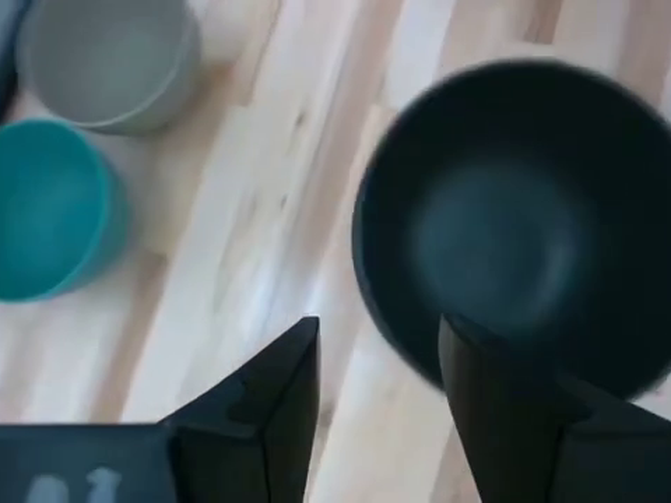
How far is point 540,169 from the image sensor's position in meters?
0.260

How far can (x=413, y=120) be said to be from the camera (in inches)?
9.04

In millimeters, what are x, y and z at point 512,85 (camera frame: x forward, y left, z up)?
(223, -87, 82)

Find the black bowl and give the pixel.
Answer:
(534, 229)

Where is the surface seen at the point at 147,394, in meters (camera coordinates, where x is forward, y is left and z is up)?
(0.383, 0.161, -0.122)

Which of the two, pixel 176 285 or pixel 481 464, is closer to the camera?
pixel 481 464

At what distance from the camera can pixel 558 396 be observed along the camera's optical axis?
65 mm

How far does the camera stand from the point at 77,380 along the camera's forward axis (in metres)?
0.396

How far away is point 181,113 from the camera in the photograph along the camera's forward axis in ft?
1.386

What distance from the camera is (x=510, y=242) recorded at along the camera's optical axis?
0.273m

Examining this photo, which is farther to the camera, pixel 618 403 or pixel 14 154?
pixel 14 154

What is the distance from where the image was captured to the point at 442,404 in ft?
1.124

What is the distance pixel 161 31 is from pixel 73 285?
23.6cm

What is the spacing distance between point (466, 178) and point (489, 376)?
21.3 centimetres

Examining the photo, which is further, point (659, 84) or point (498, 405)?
point (659, 84)

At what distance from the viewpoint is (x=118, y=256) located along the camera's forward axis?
40.8 centimetres

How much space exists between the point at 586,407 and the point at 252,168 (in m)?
0.369

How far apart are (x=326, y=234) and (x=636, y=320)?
0.748 feet
